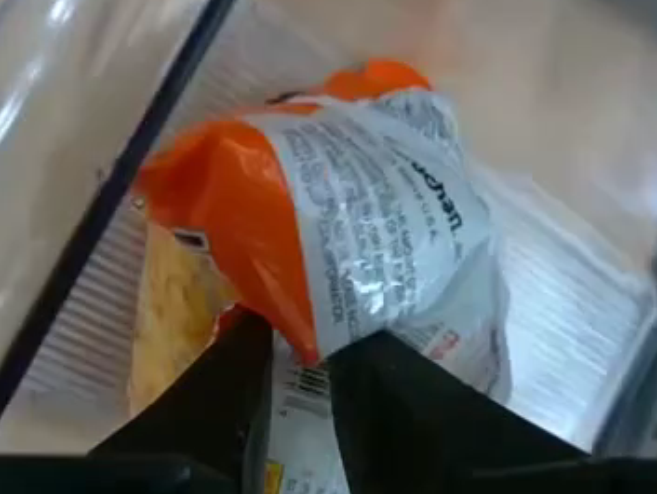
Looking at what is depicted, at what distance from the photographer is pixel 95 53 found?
133 mm

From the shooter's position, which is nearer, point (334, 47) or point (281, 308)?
point (281, 308)

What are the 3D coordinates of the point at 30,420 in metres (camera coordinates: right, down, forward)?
(-0.075, 0.044, 0.145)

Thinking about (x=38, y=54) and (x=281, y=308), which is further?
(x=38, y=54)

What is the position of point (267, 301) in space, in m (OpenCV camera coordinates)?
(-0.010, 0.009, 0.096)

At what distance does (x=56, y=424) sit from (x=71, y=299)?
3.4 centimetres

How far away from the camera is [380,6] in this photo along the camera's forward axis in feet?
0.555

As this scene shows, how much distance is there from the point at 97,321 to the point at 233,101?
0.066 m

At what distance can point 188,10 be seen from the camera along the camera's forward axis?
5.57 inches

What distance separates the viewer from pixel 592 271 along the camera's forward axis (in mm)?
244

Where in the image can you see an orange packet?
(356, 219)

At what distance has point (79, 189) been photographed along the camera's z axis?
13.8cm

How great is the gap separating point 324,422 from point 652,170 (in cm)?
19.7

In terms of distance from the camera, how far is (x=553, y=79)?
0.690 feet

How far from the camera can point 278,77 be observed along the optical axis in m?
0.158

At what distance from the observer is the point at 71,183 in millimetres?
137

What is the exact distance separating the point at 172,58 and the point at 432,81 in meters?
0.081

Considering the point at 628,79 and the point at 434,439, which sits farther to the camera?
the point at 628,79
